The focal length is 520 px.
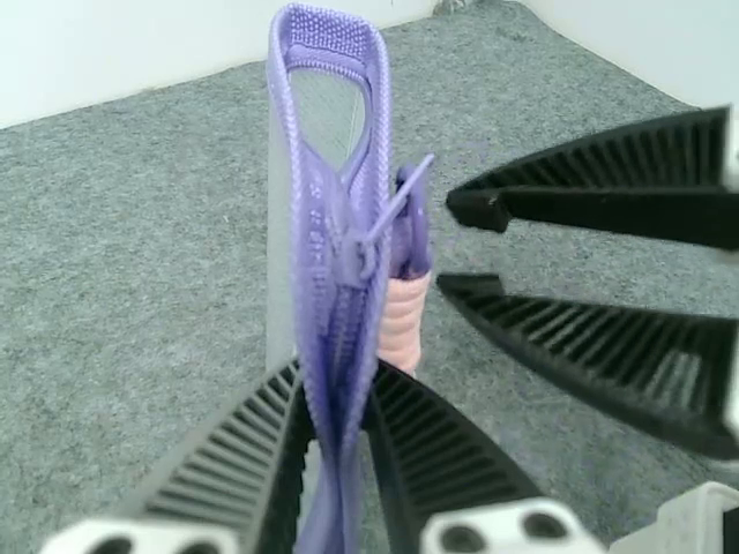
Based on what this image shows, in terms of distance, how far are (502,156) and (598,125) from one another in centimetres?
13.3

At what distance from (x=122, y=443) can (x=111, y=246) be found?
0.15m

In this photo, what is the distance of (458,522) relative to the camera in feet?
0.24

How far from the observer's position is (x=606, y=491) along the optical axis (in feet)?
0.96

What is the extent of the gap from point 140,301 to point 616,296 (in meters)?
0.34

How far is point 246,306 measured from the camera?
0.34 meters

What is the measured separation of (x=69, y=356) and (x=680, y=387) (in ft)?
1.02

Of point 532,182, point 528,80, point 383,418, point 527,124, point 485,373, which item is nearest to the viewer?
point 383,418

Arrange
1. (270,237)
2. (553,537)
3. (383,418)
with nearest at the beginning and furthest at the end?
(553,537)
(383,418)
(270,237)

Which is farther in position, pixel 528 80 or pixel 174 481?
pixel 528 80

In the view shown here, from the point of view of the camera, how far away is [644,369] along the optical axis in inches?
3.86

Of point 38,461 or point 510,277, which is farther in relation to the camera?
point 510,277

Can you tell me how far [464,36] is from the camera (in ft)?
2.10

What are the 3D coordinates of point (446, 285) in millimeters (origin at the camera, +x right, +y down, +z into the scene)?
(19, 2, 128)

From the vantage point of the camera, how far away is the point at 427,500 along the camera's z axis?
81 millimetres

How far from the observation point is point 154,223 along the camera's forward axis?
378 mm

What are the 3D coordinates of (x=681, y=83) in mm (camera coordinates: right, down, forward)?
(357, -219, 595)

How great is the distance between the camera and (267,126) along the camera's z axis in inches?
18.61

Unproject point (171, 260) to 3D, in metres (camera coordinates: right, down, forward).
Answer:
(-0.135, -0.011, 0.358)

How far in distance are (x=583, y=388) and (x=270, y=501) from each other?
6.2 centimetres

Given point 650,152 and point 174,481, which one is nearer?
point 174,481

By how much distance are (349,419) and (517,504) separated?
44 mm

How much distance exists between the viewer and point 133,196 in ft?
1.29
